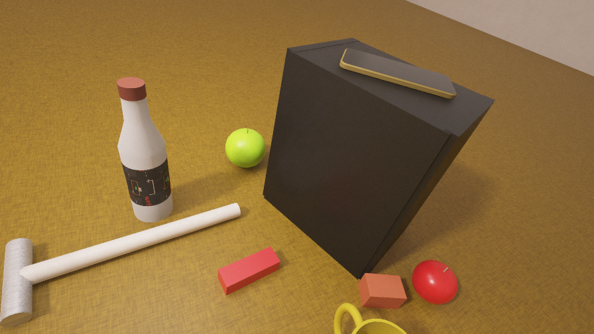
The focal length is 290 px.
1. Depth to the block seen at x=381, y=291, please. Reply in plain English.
Maybe 42.1 cm.
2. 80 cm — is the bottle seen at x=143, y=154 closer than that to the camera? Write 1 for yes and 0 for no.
1
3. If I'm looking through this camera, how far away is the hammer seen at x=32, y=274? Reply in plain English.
Its depth is about 36.0 cm.
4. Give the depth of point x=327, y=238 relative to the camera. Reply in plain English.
48.1 cm or so.
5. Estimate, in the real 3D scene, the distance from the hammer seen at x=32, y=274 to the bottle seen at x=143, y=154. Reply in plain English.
roughly 19.6 cm
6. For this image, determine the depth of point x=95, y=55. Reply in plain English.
I'd say 87.4 cm.
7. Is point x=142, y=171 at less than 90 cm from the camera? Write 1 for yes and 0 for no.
1
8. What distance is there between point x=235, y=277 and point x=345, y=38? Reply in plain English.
It's about 148.0 cm.
